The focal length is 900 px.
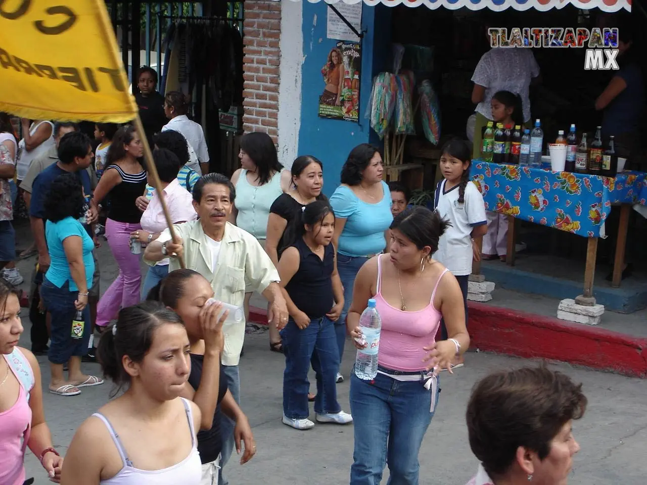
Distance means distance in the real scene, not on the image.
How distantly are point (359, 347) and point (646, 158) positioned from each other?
5.73 metres

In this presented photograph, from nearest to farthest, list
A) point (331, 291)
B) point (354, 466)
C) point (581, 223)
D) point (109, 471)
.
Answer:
point (109, 471)
point (354, 466)
point (331, 291)
point (581, 223)

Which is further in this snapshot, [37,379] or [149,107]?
[149,107]

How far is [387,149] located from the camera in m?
9.31

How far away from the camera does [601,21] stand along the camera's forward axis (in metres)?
8.16

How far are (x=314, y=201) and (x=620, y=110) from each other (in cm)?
378

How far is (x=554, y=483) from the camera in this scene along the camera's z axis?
2535mm

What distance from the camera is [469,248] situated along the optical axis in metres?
7.25

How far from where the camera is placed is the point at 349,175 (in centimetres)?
705

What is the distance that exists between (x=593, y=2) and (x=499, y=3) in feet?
2.38

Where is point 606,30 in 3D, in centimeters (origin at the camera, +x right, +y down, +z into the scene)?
(230, -172, 730)

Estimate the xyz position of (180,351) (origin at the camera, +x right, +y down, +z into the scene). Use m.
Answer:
(-0.51, 0.39, 3.22)

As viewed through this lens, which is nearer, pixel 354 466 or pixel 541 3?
pixel 354 466

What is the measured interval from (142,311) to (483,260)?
6.13 meters

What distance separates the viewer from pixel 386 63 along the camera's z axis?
913 cm

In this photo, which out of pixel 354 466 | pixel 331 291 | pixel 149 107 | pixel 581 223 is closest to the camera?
pixel 354 466

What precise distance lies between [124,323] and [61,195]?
11.5 ft

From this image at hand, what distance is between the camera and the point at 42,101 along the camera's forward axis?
3.76 m

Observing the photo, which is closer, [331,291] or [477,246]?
[331,291]

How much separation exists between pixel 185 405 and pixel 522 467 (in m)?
1.36

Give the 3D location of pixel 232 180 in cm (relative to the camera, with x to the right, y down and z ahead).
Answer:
(-77, -53, 761)

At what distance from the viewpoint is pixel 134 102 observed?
366cm

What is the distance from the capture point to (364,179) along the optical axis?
7051mm
